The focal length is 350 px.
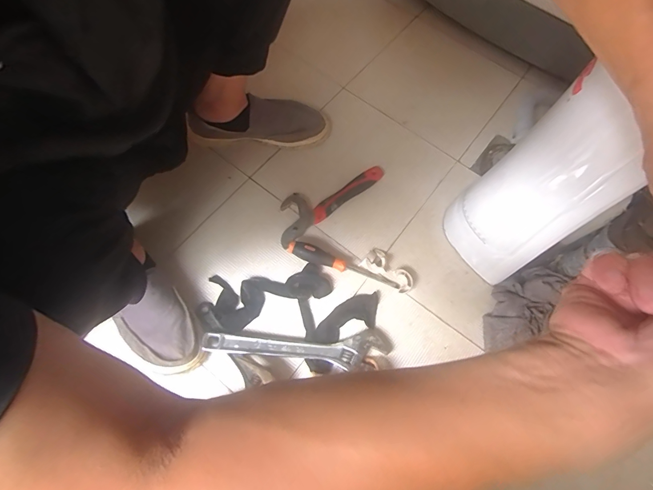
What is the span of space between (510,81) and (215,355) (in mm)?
831

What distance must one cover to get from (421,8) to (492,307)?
733mm

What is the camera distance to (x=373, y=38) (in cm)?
83.4

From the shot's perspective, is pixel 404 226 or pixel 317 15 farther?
pixel 317 15

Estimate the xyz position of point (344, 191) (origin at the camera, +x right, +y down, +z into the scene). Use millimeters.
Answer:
(34, -102, 662)

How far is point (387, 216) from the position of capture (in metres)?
0.66

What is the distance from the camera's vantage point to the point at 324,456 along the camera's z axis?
173 millimetres

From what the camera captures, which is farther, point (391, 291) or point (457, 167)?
point (457, 167)

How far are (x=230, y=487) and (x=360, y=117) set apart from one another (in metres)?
0.70

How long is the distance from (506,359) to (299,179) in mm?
555

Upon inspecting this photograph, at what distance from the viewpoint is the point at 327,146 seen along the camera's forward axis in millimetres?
717

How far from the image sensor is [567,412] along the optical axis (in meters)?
0.16

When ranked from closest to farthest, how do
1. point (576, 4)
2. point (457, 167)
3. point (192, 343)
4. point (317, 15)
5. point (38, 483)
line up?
point (38, 483)
point (576, 4)
point (192, 343)
point (457, 167)
point (317, 15)

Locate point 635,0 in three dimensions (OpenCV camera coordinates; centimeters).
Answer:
(17.8, -14.1, 19.1)

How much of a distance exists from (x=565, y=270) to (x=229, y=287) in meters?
0.55

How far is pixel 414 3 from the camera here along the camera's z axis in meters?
0.85

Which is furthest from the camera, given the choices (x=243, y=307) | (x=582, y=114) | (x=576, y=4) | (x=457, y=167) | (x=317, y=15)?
(x=317, y=15)

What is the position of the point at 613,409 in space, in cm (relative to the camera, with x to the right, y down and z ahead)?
(13.5, 7.7, 16.0)

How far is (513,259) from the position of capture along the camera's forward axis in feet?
1.72

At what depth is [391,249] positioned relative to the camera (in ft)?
2.09

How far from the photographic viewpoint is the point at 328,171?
699mm

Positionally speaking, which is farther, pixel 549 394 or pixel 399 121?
pixel 399 121
